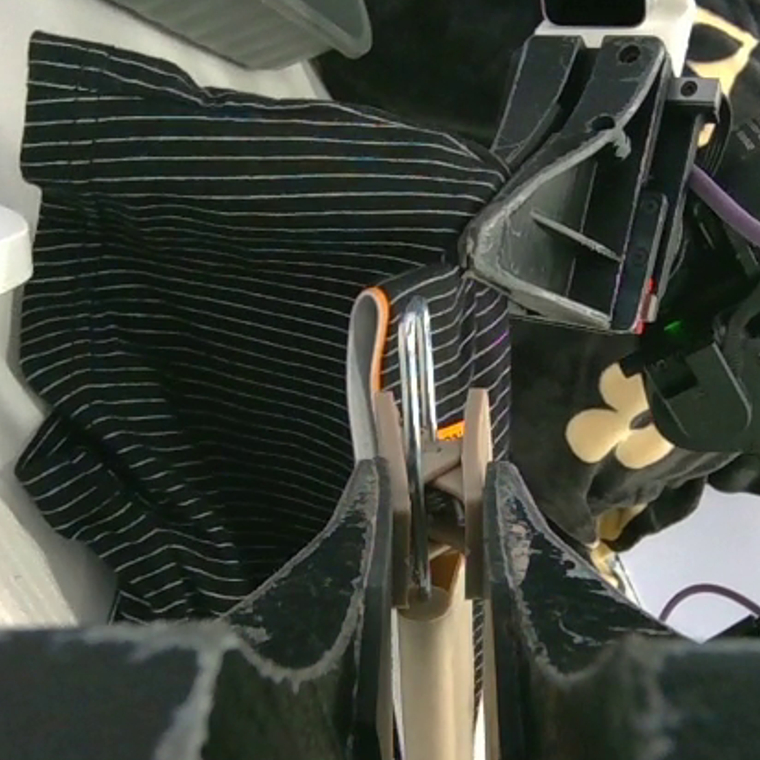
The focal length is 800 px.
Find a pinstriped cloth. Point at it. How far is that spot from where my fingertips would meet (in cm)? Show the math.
Where the fingertips would meet: at (445, 476), depth ≈ 14.9 cm
Pinstriped cloth: at (238, 203), depth ≈ 21.0 cm
Ahead = object depth - fingertip depth = 21.0 - 14.9 = 6.1 cm
Right of the fingertips ≈ -5.5 cm
Down from the fingertips ≈ -6.4 cm
Distance = √(ahead² + right² + down²) = √(6.1² + (-5.5)² + (-6.4)²) = 10.4 cm
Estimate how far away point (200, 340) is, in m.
0.234
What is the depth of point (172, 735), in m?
0.032
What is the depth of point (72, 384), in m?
0.224
